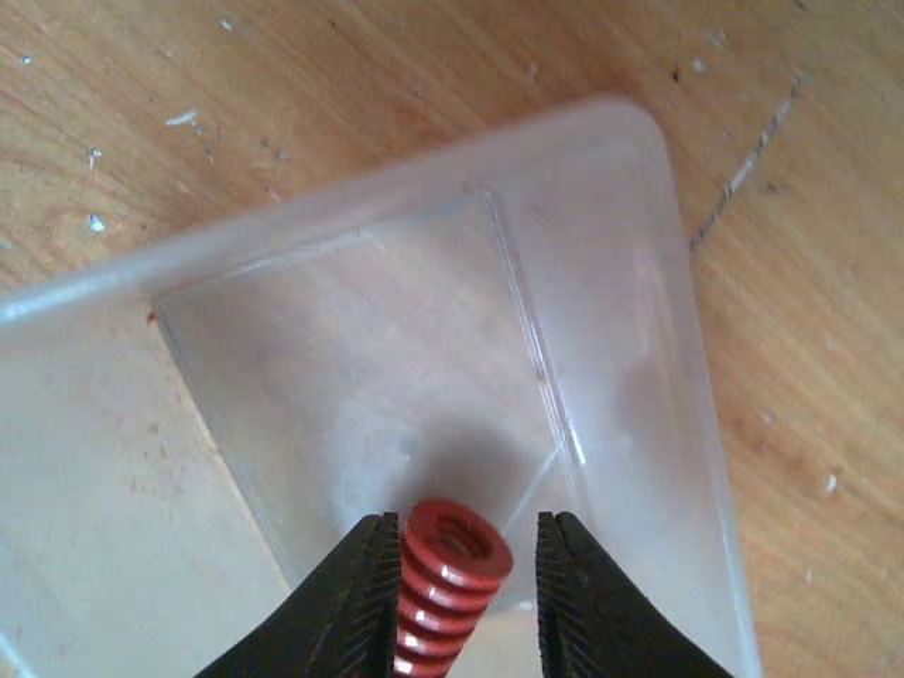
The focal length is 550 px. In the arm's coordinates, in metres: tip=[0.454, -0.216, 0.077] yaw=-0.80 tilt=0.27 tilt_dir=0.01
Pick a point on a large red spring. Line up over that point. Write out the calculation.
Large red spring: pixel (456, 558)
Where the gripper would land: (426, 415)
Gap right in the picture ≈ 0.003 m
Gap up in the picture ≈ -0.026 m
Picture right, in the arm's axes = (cos(yaw), sin(yaw)) = (cos(-0.80), sin(-0.80)) = (0.697, -0.717)
Picture up, in the arm's axes = (-sin(yaw), cos(yaw)) = (0.717, 0.697)
Move = gap right × picture right + gap up × picture up = 0.003 × (0.697, -0.717) + (-0.026) × (0.717, 0.697) = (-0.017, -0.020) m
Goal = tip + move = (0.454, -0.216) + (-0.017, -0.020) = (0.437, -0.236) m
Length of the move = √((-0.017)² + (-0.020)²) = 0.026 m
Lined up to begin with (within 0.02 m)? 0.026 ≥ 0.02, so no
